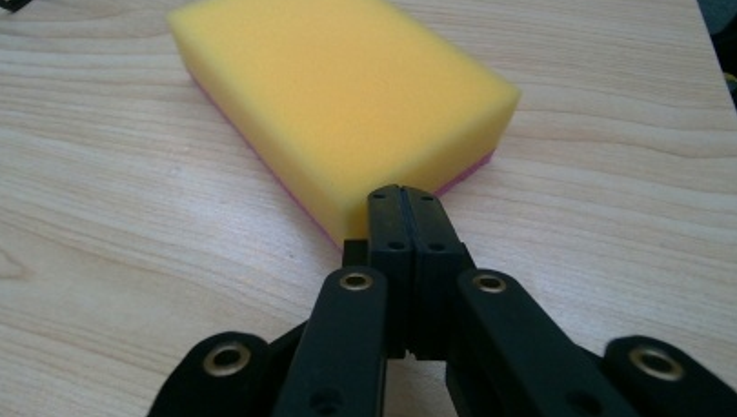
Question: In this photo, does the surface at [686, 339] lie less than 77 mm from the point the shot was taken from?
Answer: no

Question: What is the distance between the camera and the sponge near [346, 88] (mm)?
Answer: The depth is 107 mm.

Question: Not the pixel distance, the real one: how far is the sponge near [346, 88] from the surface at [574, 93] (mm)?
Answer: That's roughly 112 mm.

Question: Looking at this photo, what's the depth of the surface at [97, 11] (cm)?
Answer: Estimated at 19.0 cm.

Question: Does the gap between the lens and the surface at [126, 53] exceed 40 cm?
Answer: no

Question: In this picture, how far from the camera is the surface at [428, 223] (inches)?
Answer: The camera is 3.2 in from the surface at [428, 223].

